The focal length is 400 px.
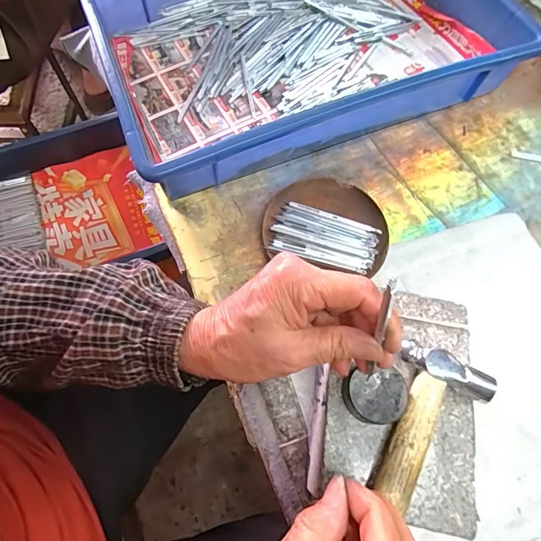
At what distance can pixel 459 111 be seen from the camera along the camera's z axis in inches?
17.81

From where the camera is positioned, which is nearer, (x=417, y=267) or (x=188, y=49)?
(x=417, y=267)

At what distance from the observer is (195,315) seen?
0.245 meters

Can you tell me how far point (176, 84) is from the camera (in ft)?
1.460

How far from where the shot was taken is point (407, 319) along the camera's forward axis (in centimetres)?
30.6

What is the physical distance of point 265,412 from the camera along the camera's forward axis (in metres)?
0.337

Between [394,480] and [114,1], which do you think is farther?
[114,1]

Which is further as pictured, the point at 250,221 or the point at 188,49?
the point at 188,49

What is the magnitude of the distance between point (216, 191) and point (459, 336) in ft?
0.832

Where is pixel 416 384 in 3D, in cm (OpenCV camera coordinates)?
(9.7, 7.5, 28.1)

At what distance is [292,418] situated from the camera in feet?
1.089

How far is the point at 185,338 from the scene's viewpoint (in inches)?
9.32

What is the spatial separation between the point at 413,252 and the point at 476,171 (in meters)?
0.123

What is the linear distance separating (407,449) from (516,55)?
37.8 centimetres

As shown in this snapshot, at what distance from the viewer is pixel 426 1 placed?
1.657 feet

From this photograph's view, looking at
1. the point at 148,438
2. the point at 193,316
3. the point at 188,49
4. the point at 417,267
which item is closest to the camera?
the point at 193,316

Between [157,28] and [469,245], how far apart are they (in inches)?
17.29

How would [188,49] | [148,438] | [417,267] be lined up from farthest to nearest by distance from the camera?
[188,49] > [148,438] > [417,267]

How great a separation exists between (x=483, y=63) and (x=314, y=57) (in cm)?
17.9

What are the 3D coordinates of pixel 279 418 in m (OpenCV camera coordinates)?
(0.006, 0.115, 0.331)

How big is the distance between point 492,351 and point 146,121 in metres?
0.407

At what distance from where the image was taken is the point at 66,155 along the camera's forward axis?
2.295 feet

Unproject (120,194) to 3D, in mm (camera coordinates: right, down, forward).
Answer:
(-273, -139, 702)
